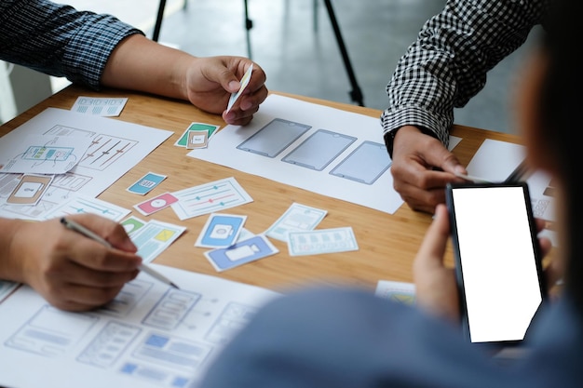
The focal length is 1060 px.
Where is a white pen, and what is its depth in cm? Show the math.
Position in the image: (108, 245)
Endpoints: (61, 218), (179, 288)
Size in the image = √((179 − 61)² + (288 − 218)²) = 137 px
Actual size ≈ 15.4 cm
Distance from the camera = focal length × actual size / size in the image = 1060 × 15.4 / 137 = 119.2 cm
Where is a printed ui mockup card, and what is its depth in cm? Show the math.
Position in the image: (241, 253)
Endpoints: (209, 260), (273, 245)
Size in the image = √((273 − 209)² + (260 − 245)²) = 66 px
Actual size ≈ 7.9 cm
Distance from the camera = focal length × actual size / size in the image = 1060 × 7.9 / 66 = 126.9 cm
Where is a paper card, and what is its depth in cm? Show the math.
Position in the image: (210, 198)
Endpoints: (172, 207), (245, 191)
Size in the image = √((245 − 172)² + (207 − 191)²) = 75 px
Actual size ≈ 9.5 cm
Distance from the camera = focal length × actual size / size in the image = 1060 × 9.5 / 75 = 134.3 cm
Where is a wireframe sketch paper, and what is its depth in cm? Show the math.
Position in the image: (311, 152)
Endpoints: (216, 133), (451, 148)
Size in the image = √((451 − 216)² + (148 − 133)²) = 235 px
Actual size ≈ 32.6 cm
Distance from the camera = focal length × actual size / size in the image = 1060 × 32.6 / 235 = 147.0 cm
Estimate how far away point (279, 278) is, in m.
1.220
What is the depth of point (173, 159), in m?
1.442
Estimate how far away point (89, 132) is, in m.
1.514
